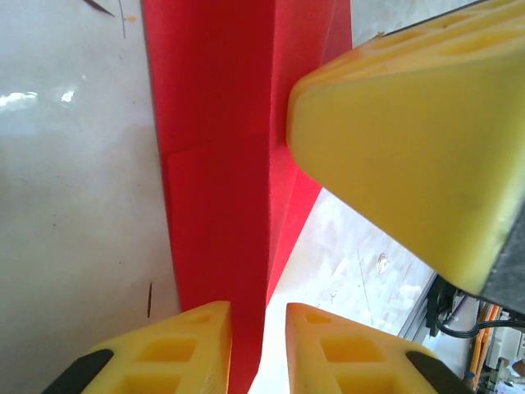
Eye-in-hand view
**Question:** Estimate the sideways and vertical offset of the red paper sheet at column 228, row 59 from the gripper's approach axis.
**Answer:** 7 millimetres to the left, 69 millimetres up

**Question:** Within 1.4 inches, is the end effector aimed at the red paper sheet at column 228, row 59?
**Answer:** nope

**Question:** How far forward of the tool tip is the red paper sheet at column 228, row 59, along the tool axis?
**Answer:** approximately 8 millimetres

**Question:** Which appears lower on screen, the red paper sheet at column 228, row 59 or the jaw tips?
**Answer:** the jaw tips

